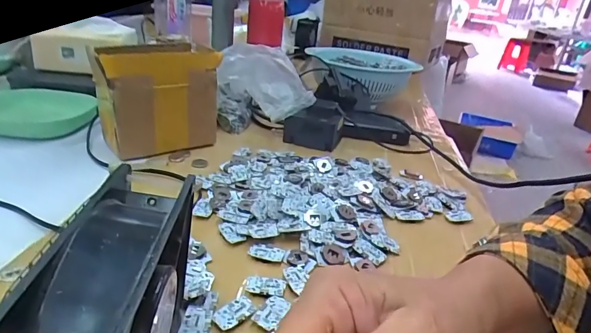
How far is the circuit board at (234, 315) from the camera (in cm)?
27.3
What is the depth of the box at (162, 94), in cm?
48.8
